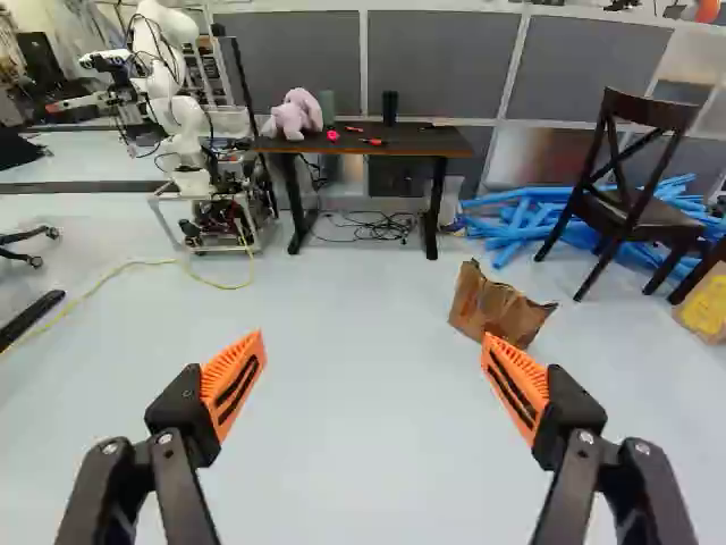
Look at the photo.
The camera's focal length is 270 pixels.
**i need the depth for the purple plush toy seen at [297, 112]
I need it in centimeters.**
134.3 centimeters or so.

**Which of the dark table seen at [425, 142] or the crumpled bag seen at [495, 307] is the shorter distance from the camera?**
The closer one is the crumpled bag.

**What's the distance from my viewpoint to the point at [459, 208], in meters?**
1.914 meters from the camera.

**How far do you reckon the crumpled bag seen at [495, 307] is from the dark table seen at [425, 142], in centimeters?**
Close to 90.5 centimeters.

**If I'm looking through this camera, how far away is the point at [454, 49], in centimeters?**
I'd say 149.1 centimeters.

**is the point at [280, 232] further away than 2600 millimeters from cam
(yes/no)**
no

